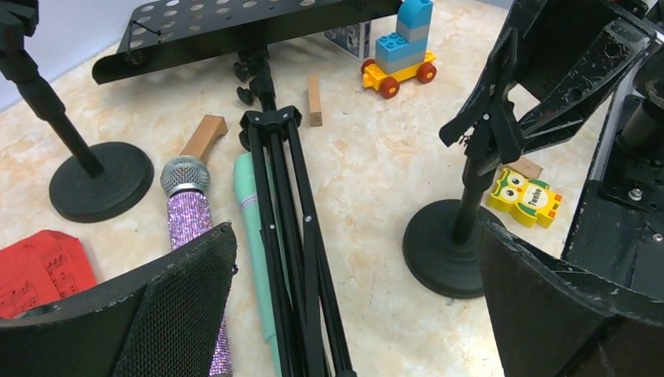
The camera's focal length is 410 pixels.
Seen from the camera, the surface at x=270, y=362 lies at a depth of 365mm.
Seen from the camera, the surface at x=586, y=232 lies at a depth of 423mm.
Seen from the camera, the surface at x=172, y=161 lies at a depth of 450mm.
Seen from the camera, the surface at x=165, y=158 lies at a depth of 515mm.
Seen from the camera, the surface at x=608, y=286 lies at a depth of 87mm.
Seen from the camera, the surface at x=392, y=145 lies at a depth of 512mm.
